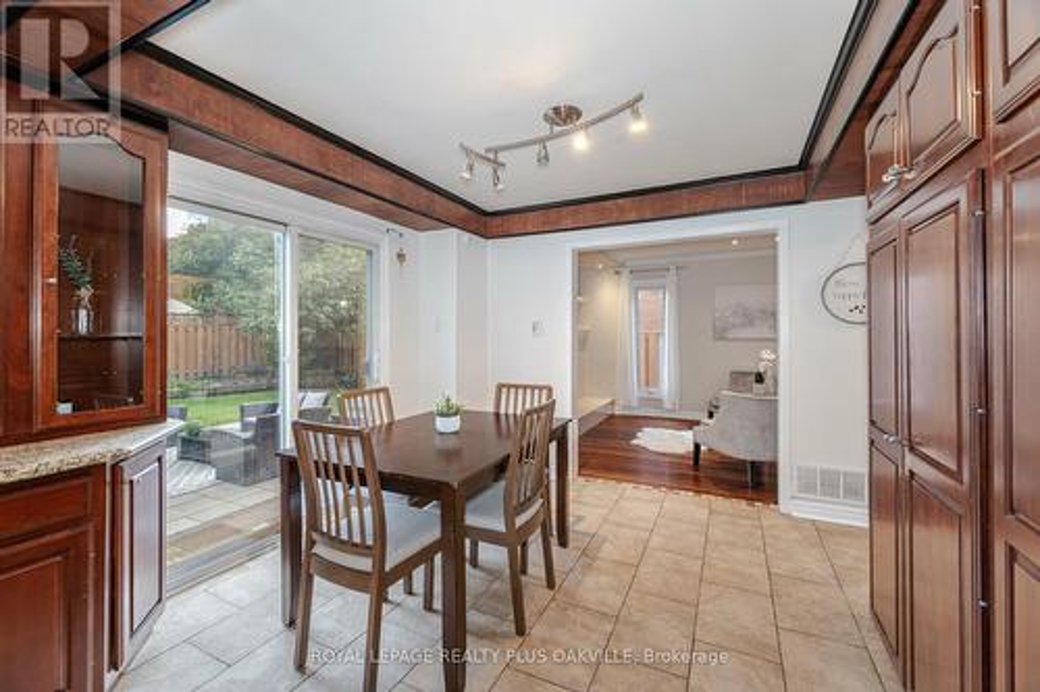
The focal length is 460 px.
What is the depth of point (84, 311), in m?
1.907
